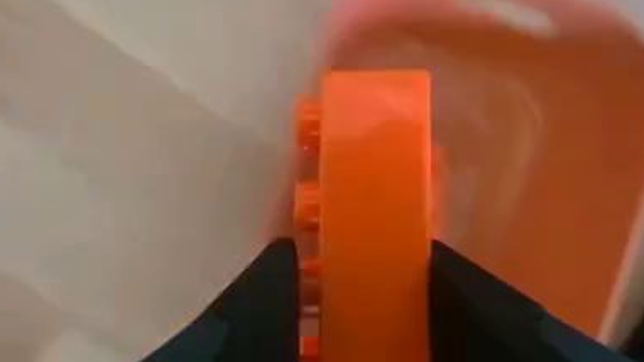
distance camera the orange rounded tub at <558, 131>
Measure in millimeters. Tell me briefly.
The distance between the lens and the orange rounded tub at <558, 131> is 214 mm.
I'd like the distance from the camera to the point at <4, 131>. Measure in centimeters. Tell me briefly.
The camera sees the point at <4, 131> at a depth of 19.9 cm.
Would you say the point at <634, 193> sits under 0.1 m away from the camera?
No.
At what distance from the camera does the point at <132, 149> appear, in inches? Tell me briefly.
The point at <132, 149> has a depth from the camera of 8.1 in.
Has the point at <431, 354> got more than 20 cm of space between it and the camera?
No.
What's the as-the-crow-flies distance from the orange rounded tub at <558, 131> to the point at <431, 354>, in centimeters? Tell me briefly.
Straight-line distance, the orange rounded tub at <558, 131> to the point at <431, 354>: 15.2 cm.
